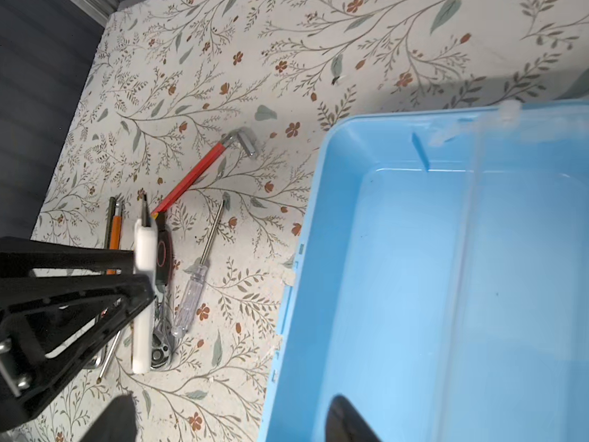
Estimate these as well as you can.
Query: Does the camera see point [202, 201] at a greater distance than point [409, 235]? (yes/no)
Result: yes
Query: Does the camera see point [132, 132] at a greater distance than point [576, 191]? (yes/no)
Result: yes
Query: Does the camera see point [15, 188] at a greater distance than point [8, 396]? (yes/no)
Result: yes
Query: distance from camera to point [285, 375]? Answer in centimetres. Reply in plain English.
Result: The camera is separated from point [285, 375] by 24.2 cm.
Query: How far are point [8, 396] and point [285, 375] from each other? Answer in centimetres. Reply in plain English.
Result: Point [285, 375] lies at a distance from point [8, 396] of about 15.8 cm.
